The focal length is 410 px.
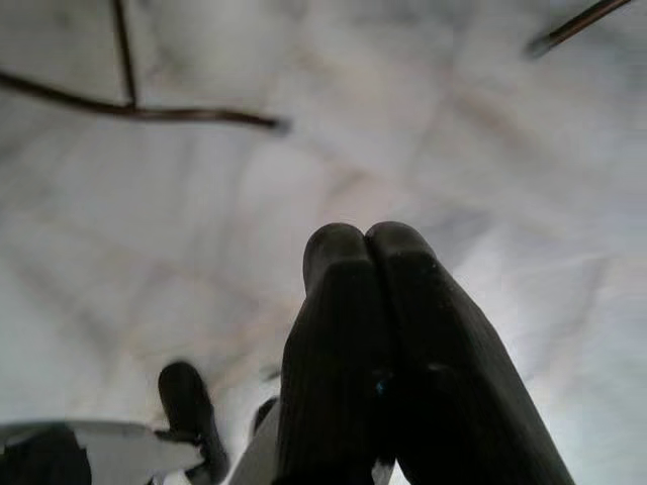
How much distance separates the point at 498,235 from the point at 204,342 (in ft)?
1.61

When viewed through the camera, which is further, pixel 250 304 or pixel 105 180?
pixel 105 180

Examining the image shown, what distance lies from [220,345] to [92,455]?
0.30 m

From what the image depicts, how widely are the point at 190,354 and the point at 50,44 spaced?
0.68m

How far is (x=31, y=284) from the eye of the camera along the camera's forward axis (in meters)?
0.75

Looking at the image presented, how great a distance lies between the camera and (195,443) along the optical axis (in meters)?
0.55

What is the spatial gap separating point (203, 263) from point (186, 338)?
12.4 centimetres

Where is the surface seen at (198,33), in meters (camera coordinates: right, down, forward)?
(-0.238, -0.399, 0.787)

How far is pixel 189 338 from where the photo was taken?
0.66 m

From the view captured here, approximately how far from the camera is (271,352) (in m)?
0.64

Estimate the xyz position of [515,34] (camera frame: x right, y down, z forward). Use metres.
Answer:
(0.356, -0.378, 0.748)

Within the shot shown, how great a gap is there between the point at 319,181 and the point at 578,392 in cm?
50.2

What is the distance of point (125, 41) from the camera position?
0.66m

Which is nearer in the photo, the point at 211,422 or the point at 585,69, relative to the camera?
the point at 211,422

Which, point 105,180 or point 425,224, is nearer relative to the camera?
point 425,224

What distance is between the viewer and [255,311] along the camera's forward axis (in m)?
0.65

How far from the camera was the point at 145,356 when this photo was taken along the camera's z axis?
662mm

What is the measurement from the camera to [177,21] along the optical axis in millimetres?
793

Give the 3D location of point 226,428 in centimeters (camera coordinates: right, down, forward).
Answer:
(-14.7, 29.2, 63.2)

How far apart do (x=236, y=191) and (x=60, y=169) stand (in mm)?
383

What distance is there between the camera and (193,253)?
2.230 ft
